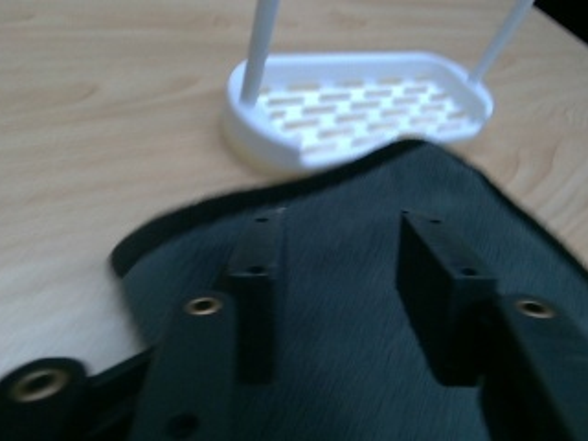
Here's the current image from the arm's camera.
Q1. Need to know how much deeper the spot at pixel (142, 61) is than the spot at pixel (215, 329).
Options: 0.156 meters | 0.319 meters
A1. 0.156 meters

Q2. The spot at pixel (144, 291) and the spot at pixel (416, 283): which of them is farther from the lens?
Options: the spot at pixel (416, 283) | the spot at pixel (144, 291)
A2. the spot at pixel (144, 291)

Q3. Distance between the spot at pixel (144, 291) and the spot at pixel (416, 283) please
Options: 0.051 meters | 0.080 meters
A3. 0.080 meters

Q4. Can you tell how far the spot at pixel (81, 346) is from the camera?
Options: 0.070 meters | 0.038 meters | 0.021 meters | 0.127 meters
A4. 0.127 meters

